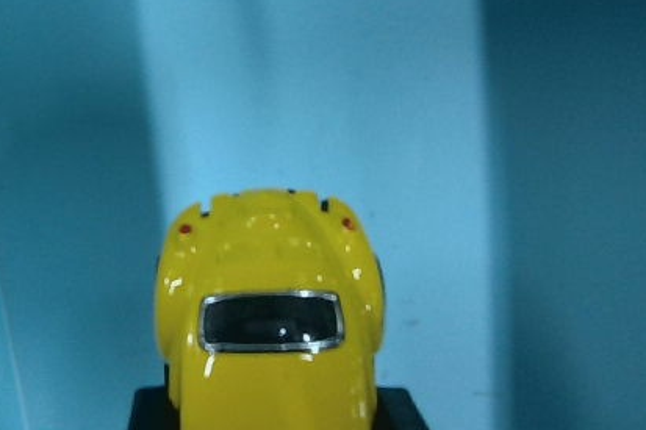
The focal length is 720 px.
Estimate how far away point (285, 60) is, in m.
0.21
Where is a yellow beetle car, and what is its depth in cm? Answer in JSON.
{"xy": [268, 285], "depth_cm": 14.5}
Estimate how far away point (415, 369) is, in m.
0.23
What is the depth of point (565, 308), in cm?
22.4
